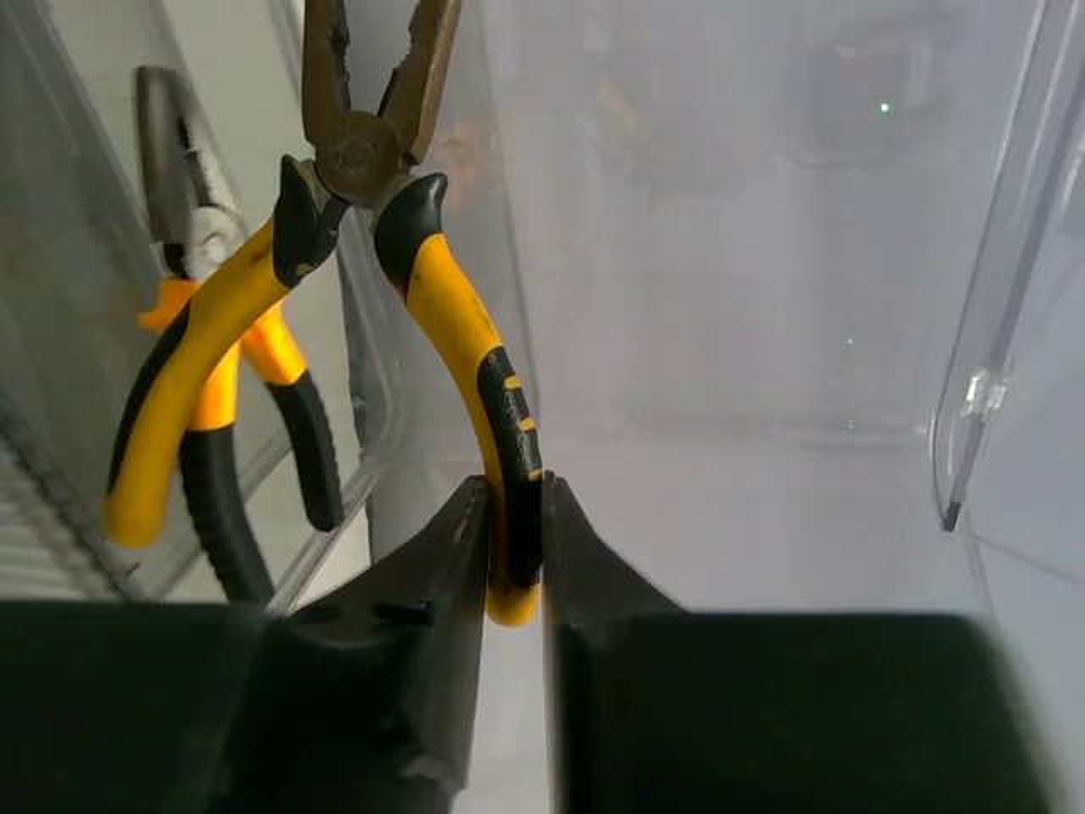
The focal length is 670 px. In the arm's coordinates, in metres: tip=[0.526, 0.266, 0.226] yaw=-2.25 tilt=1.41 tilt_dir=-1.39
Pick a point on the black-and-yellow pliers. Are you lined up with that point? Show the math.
Black-and-yellow pliers: pixel (194, 221)
Spot straight below the gripper: (234, 477)
Offset right in the picture ~ -0.012 m
Offset up in the picture ~ 0.061 m
Picture right, in the arm's axes = (cos(yaw), sin(yaw)) = (cos(-2.25), sin(-2.25)) = (-0.628, -0.778)
Picture up, in the arm's axes = (-sin(yaw), cos(yaw)) = (0.778, -0.628)
Move = offset right * picture right + offset up * picture up = -0.012 * (-0.628, -0.778) + 0.061 * (0.778, -0.628) = (0.055, -0.029) m
New position = tip + move = (0.526, 0.266) + (0.055, -0.029) = (0.581, 0.237) m
Length of the move = sqrt(0.055**2 + (-0.029)**2) = 0.062 m
Lined up (within 0.02 m)? 0.062 >= 0.02, so no
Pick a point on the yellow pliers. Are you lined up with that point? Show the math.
Yellow pliers: pixel (367, 151)
Spot straight below the gripper: (234, 477)
Offset right in the picture ~ -0.022 m, after correcting for the viewing angle (in raw pixels, the point is right of the landing spot)
Offset up in the picture ~ 0.069 m
Picture right, in the arm's axes = (cos(yaw), sin(yaw)) = (cos(-2.25), sin(-2.25)) = (-0.628, -0.778)
Picture up, in the arm's axes = (-sin(yaw), cos(yaw)) = (0.778, -0.628)
Move = offset right * picture right + offset up * picture up = -0.022 * (-0.628, -0.778) + 0.069 * (0.778, -0.628) = (0.067, -0.026) m
New position = tip + move = (0.526, 0.266) + (0.067, -0.026) = (0.593, 0.240) m
Length of the move = sqrt(0.067**2 + (-0.026)**2) = 0.072 m
Lined up (within 0.02 m)? 0.072 >= 0.02, so no
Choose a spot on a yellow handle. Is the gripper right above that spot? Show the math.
Yellow handle: pixel (243, 289)
Spot straight below the gripper: (234, 477)
Offset right in the picture ~ -0.019 m
Offset up in the picture ~ 0.044 m
Picture right, in the arm's axes = (cos(yaw), sin(yaw)) = (cos(-2.25), sin(-2.25)) = (-0.628, -0.778)
Picture up, in the arm's axes = (-sin(yaw), cos(yaw)) = (0.778, -0.628)
Move = offset right * picture right + offset up * picture up = -0.019 * (-0.628, -0.778) + 0.044 * (0.778, -0.628) = (0.046, -0.013) m
New position = tip + move = (0.526, 0.266) + (0.046, -0.013) = (0.572, 0.253) m
Length of the move = sqrt(0.046**2 + (-0.013)**2) = 0.048 m
Lined up (within 0.02 m)? 0.048 >= 0.02, so no
